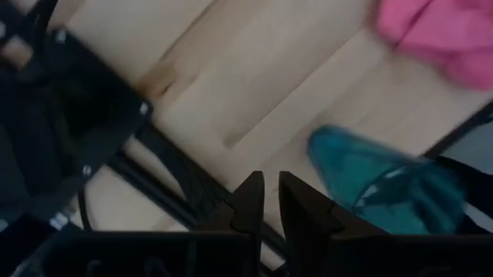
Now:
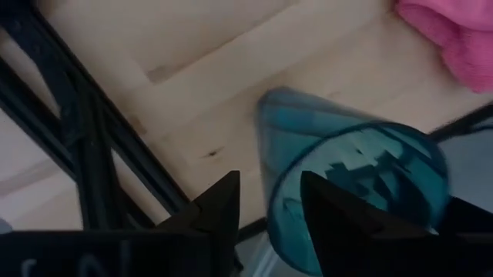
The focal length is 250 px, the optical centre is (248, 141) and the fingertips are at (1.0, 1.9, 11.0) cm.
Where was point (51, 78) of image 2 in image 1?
[170, 165]
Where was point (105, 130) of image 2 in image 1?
[210, 192]
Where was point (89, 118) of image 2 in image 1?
[200, 187]
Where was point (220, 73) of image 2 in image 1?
[276, 127]
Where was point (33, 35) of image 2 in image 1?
[155, 140]
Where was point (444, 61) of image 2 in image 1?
[447, 75]
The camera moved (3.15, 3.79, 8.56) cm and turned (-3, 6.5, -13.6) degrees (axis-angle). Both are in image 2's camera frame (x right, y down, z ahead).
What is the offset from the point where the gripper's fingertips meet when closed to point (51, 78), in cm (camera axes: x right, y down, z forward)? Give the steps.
Match in image 1: (170, 165)
Lens distortion: small
With the camera's turn undone = (170, 165) rotated by (3, -6.5, 13.6) degrees = (136, 129)
Shift in x = 136 - 51 = 85 px
Pixels from centre = 136 - 248 = -112 px
Depth = (focal length * move right - pixels from centre * move ahead) / shift = (250 * 3.15 - (-112) * 8.56) / 85 = (787.5 - (-958.72)) / 85 = 1746.22 / 85 = 20.5 cm
Right of the camera ≈ -16.3 cm
Down from the camera ≈ -5.3 cm
From the fingertips = (right, down, depth) - fingertips = (-16.3, -5.3, 20.5) - (1.0, 1.9, 11.0) = (-17.3, -7.2, 9.5) cm
Between the fingers? no
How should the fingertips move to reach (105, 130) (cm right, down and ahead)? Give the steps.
Match in image 1: (210, 192)
Lens distortion: small
With the camera's turn undone = (210, 192) rotated by (3, -6.5, 13.6) degrees = (171, 166)
Shift in x = 171 - 105 = 66 px
Pixels from centre = 171 - 248 = -77 px
Depth = (focal length * move right - pixels from centre * move ahead) / shift = (250 * 3.15 - (-77) * 8.56) / 66 = (787.5 - (-659.12)) / 66 = 1446.62 / 66 = 21.9 cm
Right of the camera = (x - centre x) * depth / focal length = (105 - 248) * 21.9 / 250 = -12.5 cm
Down from the camera = (y - centre y) * depth / focal length = (130 - 141) * 21.9 / 250 = -1.0 cm
From the fingertips = (right, down, depth) - fingertips = (-12.5, -1.0, 21.9) - (1.0, 1.9, 11.0) = (-13.5, -2.9, 10.9) cm
Between the fingers? no
